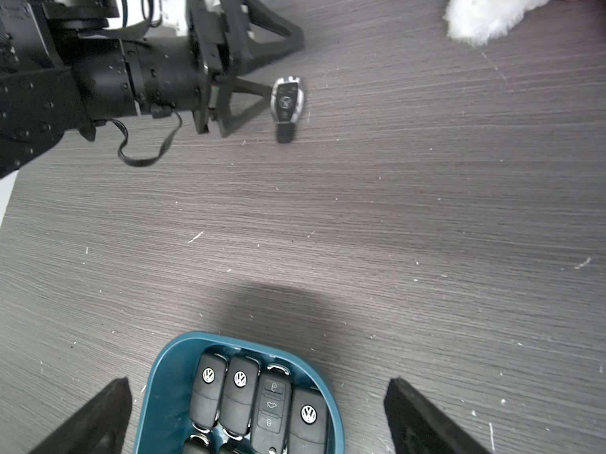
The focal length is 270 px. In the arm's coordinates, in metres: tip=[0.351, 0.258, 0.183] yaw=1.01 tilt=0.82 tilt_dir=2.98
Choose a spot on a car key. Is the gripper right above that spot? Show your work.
Car key: at (307, 434)
Going straight down, the gripper lands at: (340, 347)
Offset right in the picture ≈ -0.027 m
Offset up in the picture ≈ -0.062 m
Picture right, in the arm's axes = (cos(yaw), sin(yaw)) = (cos(1.01), sin(1.01)) = (0.532, 0.847)
Picture up, in the arm's axes = (-sin(yaw), cos(yaw)) = (-0.847, 0.532)
Move = offset right · picture right + offset up · picture up = -0.027 · (0.532, 0.847) + (-0.062) · (-0.847, 0.532) = (0.038, -0.056) m
Target = tip + move = (0.351, 0.258) + (0.038, -0.056) = (0.389, 0.202) m
Distance to move = √(0.038² + (-0.056)²) = 0.068 m
Lined up (within 0.02 m)? 0.068 ≥ 0.02, so no
